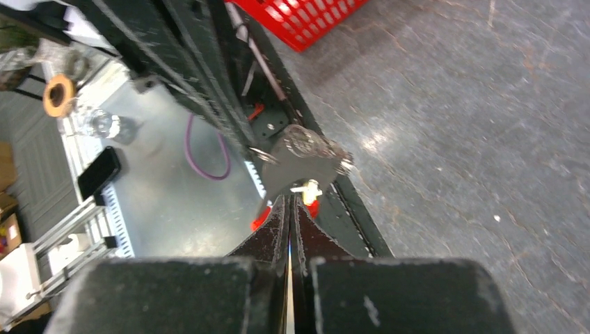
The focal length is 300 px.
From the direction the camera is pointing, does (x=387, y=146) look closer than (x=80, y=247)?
Yes

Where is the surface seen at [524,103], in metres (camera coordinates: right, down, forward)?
(0.320, -0.089, 0.411)

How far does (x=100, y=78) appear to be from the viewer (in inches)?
30.65

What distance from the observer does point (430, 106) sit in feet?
1.507

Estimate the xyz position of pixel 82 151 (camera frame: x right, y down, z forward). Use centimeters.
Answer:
(-54.9, -4.3, 77.3)

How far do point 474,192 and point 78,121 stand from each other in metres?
0.926

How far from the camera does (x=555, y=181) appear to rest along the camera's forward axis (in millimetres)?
388

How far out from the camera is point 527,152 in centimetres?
40.4

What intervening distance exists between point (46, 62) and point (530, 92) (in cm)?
117.5

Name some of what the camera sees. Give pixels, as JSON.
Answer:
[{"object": "tiny brass key", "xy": [307, 188]}]

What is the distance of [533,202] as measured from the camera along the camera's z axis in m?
0.395

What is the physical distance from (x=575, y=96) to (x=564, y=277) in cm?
23.4

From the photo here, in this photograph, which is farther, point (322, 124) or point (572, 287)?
point (322, 124)

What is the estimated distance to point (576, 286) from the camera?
36.9 centimetres

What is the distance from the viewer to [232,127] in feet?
0.548

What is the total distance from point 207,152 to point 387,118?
1.161 ft

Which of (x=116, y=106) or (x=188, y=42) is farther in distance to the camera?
(x=116, y=106)

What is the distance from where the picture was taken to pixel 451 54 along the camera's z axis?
45.6 cm
